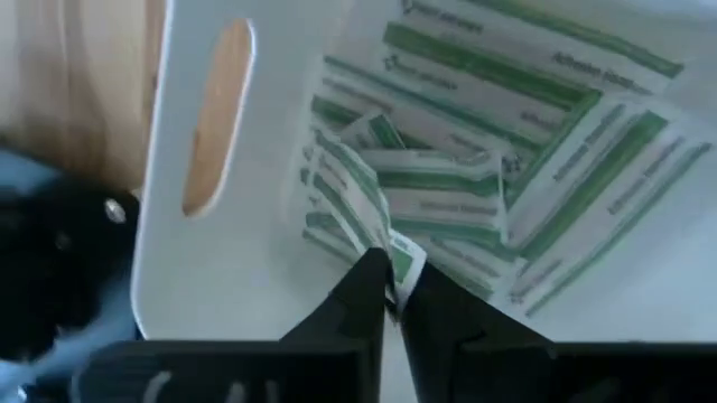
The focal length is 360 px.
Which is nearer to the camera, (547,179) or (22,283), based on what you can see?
(547,179)

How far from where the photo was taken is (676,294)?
0.14m

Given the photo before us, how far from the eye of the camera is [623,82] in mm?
121

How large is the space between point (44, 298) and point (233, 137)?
129 millimetres

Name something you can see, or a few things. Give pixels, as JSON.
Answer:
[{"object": "white tray", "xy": [213, 292]}]

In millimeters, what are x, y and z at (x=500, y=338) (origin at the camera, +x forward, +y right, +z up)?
(59, 23, -22)

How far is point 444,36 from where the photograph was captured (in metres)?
0.13

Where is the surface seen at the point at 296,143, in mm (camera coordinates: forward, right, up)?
(156, -28, 26)

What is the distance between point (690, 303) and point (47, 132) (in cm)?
31.1

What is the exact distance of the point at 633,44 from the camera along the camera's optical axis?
11.7 centimetres

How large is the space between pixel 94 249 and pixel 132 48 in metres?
0.10

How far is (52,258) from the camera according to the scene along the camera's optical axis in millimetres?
180

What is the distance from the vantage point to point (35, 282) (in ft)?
0.57

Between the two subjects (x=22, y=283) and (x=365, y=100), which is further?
(x=22, y=283)

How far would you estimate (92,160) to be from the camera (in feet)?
0.64

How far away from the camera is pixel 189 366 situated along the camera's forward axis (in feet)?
0.11

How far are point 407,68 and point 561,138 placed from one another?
0.203 feet

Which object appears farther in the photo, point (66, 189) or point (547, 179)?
point (66, 189)
